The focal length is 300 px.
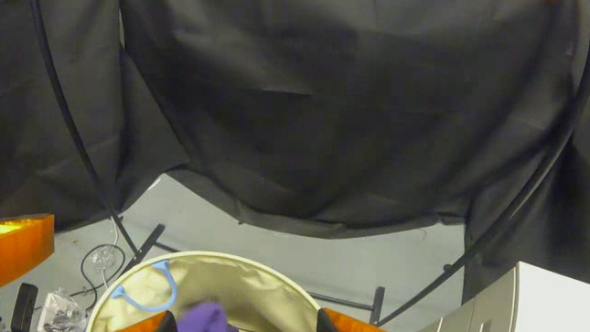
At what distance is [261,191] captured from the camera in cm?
102.4

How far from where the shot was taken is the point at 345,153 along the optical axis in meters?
0.918

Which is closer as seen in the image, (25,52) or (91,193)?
(25,52)

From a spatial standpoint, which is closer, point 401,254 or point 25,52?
point 25,52

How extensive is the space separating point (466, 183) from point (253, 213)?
844 millimetres

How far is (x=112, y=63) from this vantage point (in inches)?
31.61

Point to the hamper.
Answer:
(208,257)

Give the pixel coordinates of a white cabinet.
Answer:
[564, 323]

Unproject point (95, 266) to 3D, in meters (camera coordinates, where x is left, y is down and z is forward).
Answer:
(0.811, 0.471, 0.940)

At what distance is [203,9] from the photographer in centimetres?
65.3

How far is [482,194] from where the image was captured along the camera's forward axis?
105.3 cm

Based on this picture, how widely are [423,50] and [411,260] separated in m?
0.926

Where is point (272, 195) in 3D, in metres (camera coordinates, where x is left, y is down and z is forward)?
(0.080, 0.118, 1.036)

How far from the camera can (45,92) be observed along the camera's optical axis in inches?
26.22

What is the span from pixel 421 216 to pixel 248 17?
1.070 meters

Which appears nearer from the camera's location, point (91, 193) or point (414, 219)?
point (91, 193)

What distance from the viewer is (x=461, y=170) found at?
96.9 centimetres

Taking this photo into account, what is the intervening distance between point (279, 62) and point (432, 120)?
1.621 feet

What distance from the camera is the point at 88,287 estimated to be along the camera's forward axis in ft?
2.854
